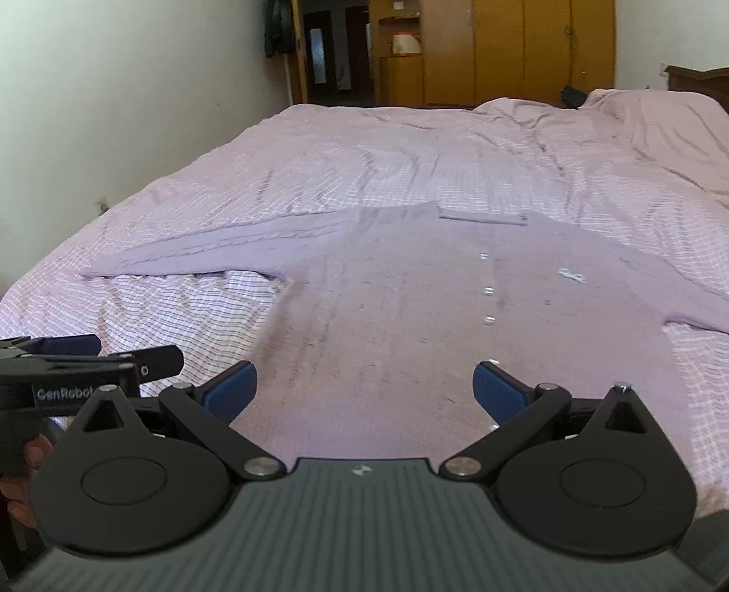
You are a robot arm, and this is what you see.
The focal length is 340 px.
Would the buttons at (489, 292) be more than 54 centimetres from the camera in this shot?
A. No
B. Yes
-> A. No
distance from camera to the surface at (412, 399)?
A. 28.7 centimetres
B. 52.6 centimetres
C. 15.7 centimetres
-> A. 28.7 centimetres
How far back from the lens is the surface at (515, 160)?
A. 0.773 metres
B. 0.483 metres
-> A. 0.773 metres
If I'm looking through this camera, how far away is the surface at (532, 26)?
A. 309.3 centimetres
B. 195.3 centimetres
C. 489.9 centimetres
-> B. 195.3 centimetres
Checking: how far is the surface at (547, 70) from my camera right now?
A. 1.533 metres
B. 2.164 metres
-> B. 2.164 metres
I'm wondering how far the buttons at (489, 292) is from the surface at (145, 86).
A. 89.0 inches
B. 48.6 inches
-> A. 89.0 inches
